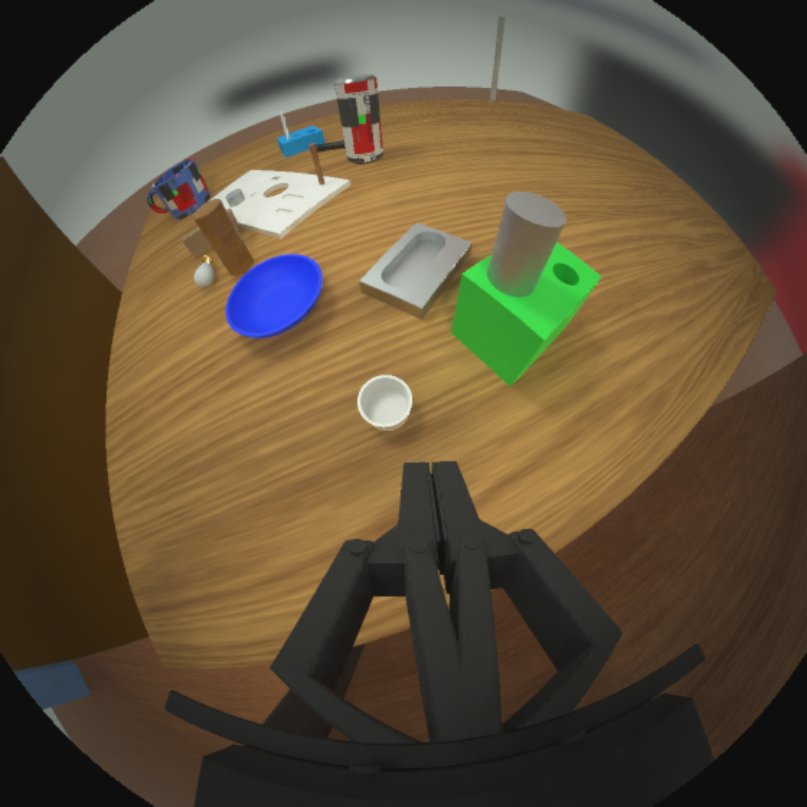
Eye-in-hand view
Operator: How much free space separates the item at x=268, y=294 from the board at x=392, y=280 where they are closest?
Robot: 29 millimeters
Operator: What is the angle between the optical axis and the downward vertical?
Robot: 19 degrees
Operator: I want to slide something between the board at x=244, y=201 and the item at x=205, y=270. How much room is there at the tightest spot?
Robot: 60 millimeters
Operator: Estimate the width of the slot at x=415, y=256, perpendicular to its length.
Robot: 29 millimeters
